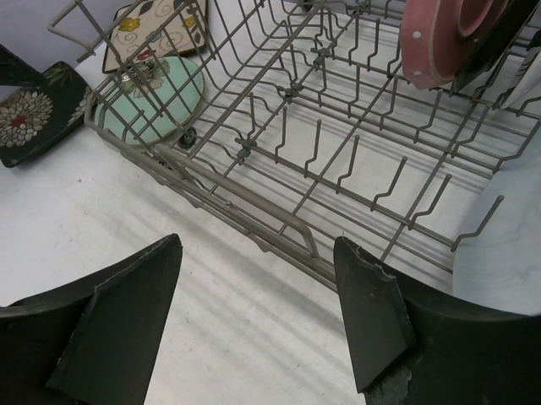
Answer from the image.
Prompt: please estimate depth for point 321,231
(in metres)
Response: 0.371m.

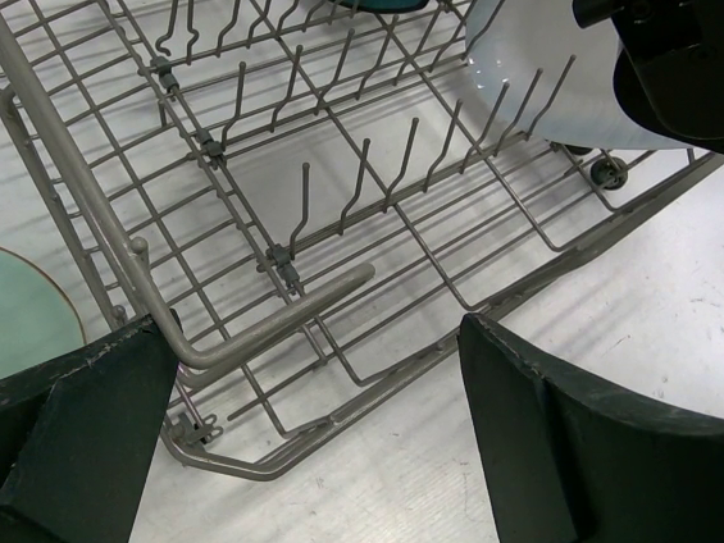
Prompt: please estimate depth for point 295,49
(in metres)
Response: 0.469m.

